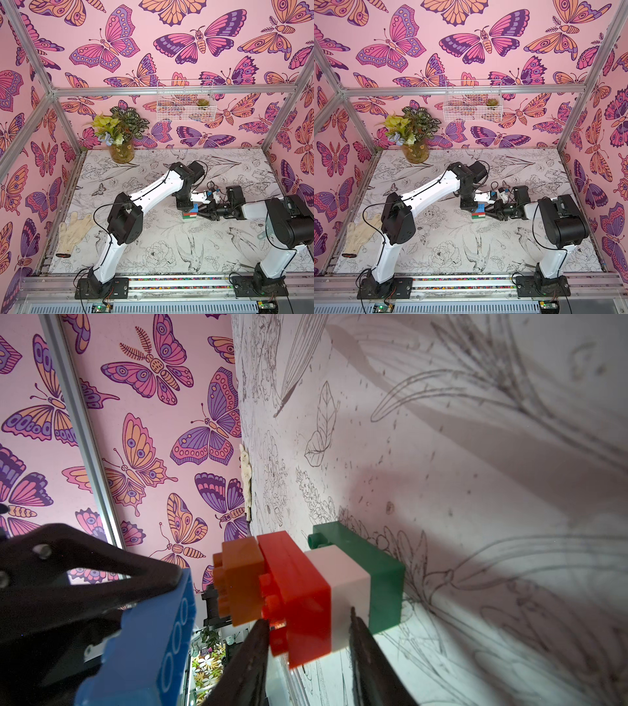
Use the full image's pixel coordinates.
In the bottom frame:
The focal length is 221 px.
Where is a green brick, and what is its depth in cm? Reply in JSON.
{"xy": [377, 571], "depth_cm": 9.7}
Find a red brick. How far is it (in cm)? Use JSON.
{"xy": [295, 585], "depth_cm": 9.0}
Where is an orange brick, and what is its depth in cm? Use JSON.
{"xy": [239, 581], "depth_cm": 10.7}
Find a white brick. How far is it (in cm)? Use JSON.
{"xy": [343, 575], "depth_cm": 9.5}
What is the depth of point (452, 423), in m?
0.074
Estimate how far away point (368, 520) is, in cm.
12.4
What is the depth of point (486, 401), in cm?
6.4
